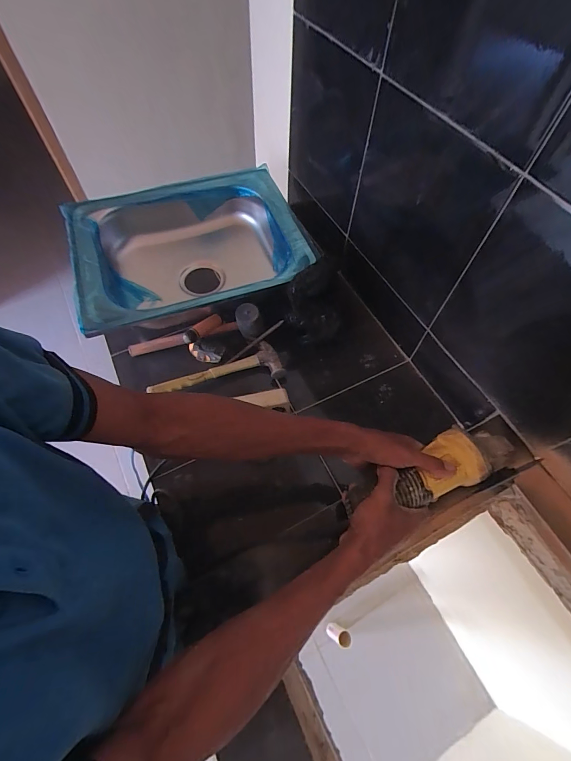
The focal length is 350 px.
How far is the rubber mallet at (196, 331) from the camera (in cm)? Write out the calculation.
Opposite edges: (128, 346), (262, 325)
Physical size: about 29.1 cm
Size in pixels = sqrt((262 - 128)^2 + (346 - 325)^2) = 136 px
Depth = focal length * physical size / size in pixels = 350 * 29.1 / 136 = 74.9 cm
